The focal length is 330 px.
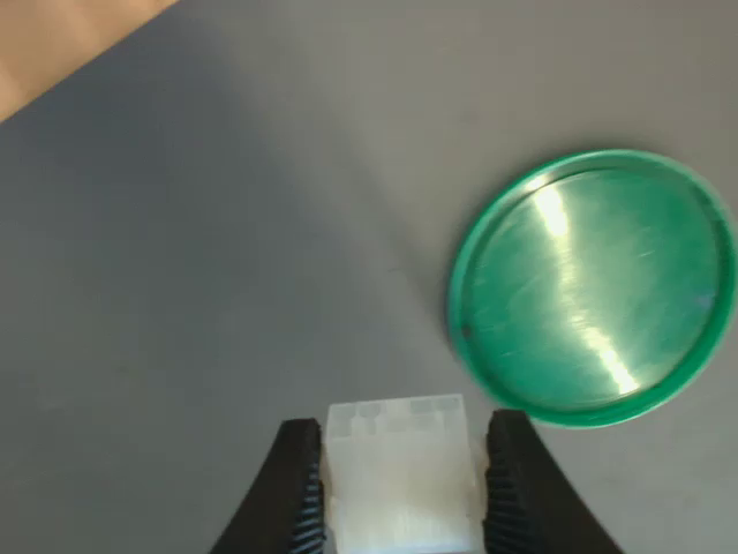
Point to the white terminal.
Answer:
[400,471]

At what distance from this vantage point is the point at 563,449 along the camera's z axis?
0.163 m
